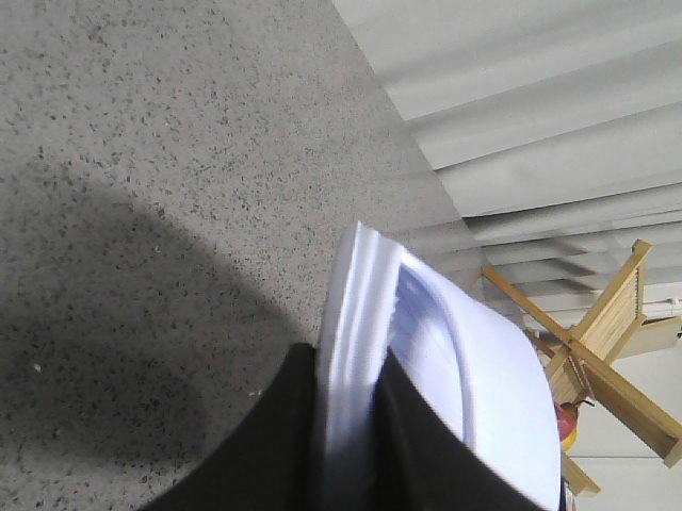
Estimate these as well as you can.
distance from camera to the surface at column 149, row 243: 241 mm
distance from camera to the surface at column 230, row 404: 274 mm
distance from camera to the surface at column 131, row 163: 238 mm
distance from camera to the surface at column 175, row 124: 268 mm
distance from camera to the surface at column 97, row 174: 220 mm
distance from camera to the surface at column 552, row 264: 1083 mm
